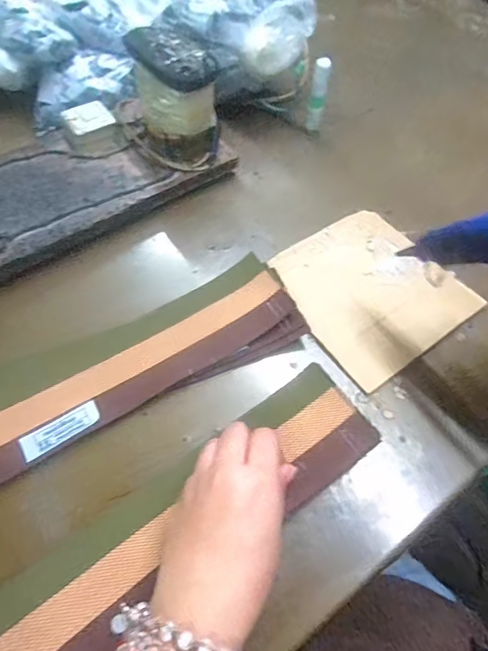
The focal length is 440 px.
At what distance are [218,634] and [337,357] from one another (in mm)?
229

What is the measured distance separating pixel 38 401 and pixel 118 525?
112 millimetres

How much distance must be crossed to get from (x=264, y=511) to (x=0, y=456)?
204 mm

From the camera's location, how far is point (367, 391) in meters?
0.37

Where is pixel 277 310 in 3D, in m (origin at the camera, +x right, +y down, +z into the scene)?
(0.030, -0.013, 0.385)

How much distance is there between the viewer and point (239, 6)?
0.47 m

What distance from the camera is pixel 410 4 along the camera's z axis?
83.3 centimetres

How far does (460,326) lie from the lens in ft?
1.30

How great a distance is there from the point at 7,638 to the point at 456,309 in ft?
1.36

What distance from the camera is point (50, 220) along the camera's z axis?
1.367 feet

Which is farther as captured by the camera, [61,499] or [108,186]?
[108,186]

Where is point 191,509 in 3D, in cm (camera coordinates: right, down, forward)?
(-3.1, 10.7, 25.5)

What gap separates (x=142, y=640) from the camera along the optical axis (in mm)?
214

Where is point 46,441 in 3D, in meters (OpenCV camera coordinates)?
(-0.149, 0.087, 0.331)

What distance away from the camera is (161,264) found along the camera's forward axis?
0.44 metres

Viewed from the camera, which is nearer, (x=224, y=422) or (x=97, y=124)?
(x=224, y=422)

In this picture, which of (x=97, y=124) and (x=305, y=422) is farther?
(x=97, y=124)

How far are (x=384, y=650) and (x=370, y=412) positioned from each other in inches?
8.13

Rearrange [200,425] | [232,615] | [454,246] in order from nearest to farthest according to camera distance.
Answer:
[232,615]
[454,246]
[200,425]

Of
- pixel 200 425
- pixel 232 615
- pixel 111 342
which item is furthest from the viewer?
pixel 111 342

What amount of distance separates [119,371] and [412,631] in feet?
1.13

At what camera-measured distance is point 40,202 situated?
0.43 metres

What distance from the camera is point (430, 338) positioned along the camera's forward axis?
0.39 metres
